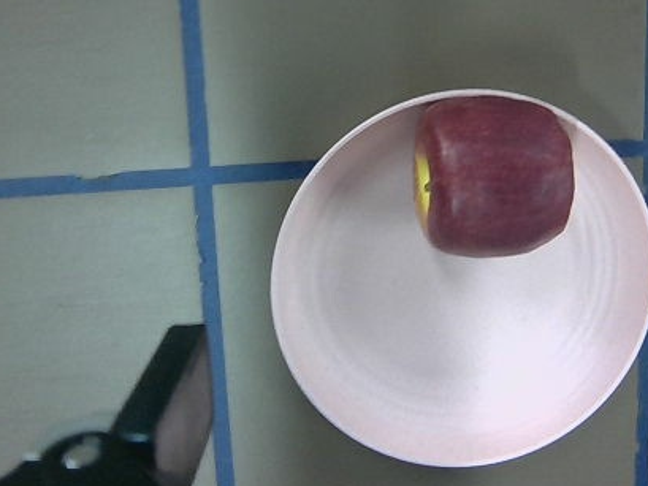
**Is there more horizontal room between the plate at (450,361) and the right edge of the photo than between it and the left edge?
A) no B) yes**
A

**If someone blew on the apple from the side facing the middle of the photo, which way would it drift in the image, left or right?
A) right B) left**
A

